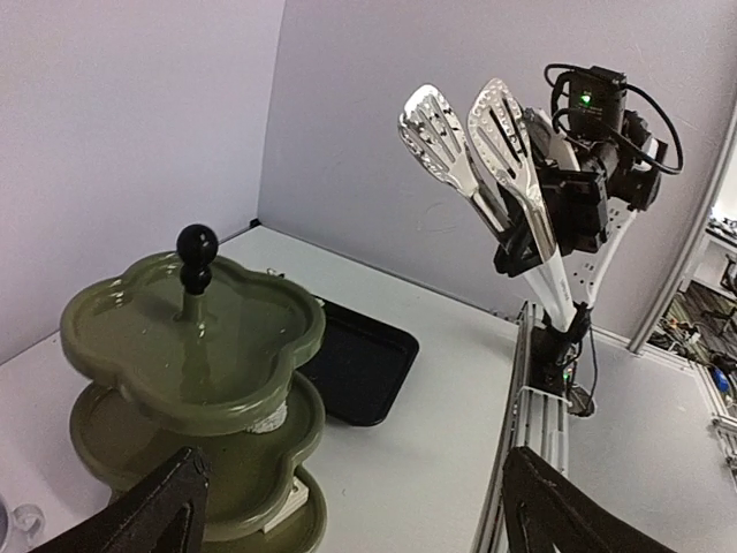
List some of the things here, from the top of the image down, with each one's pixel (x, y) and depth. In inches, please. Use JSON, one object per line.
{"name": "green tiered tray", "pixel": [191, 346], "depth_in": 10.1}
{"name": "black tray", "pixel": [362, 364], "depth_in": 25.0}

